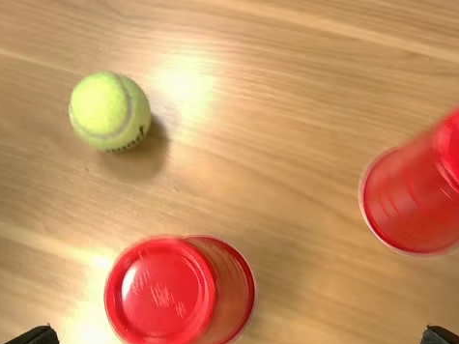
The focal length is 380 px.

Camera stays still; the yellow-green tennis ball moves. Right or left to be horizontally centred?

right

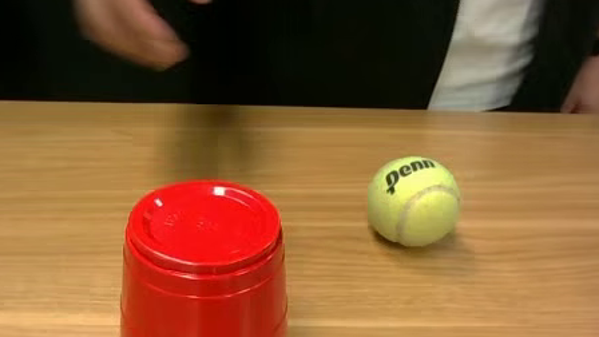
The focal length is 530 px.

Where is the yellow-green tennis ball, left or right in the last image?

right

